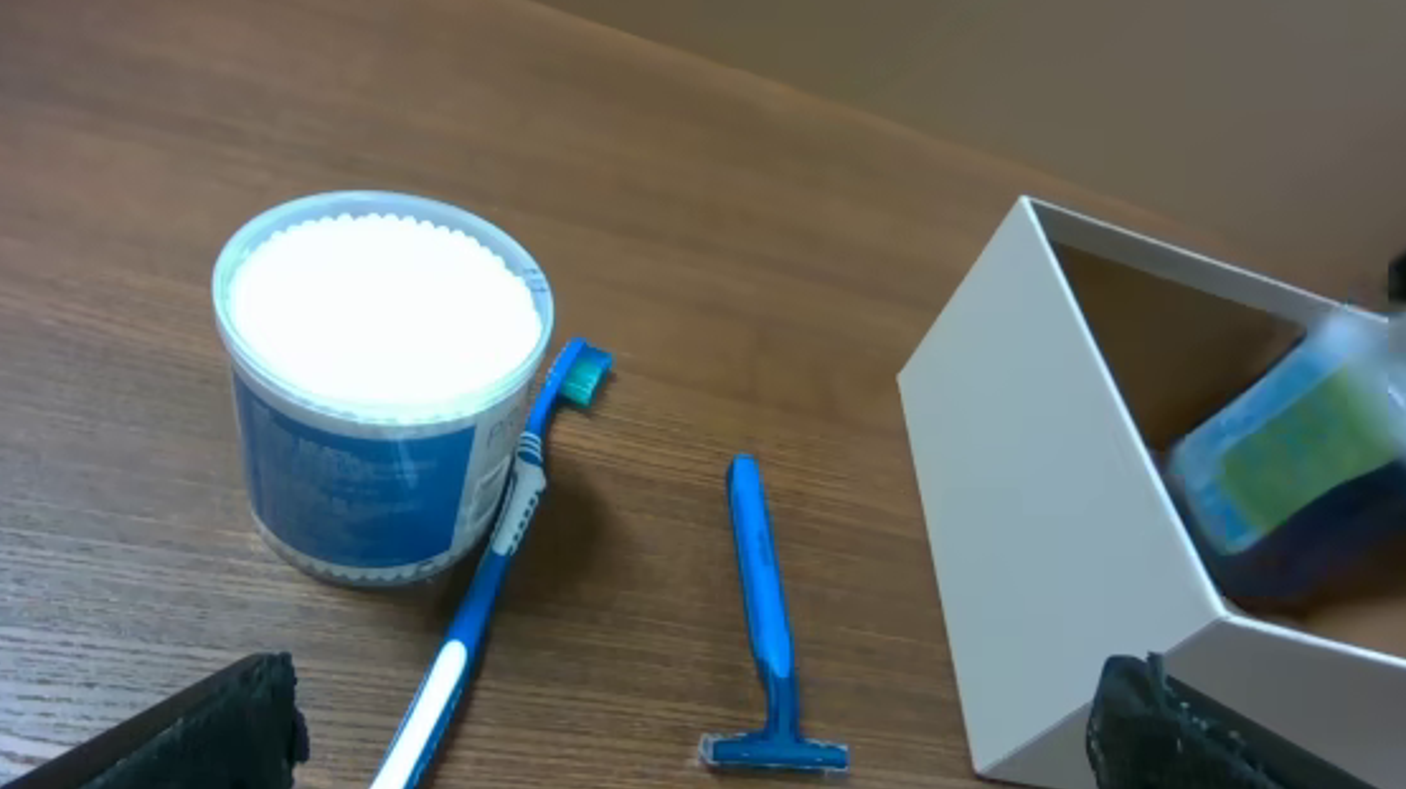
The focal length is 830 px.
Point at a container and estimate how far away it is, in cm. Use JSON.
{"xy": [374, 478], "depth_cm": 19.7}
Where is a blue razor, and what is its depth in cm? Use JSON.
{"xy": [775, 749], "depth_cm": 23.3}
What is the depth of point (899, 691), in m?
0.270
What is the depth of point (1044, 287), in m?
0.283
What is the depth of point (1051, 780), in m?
0.257
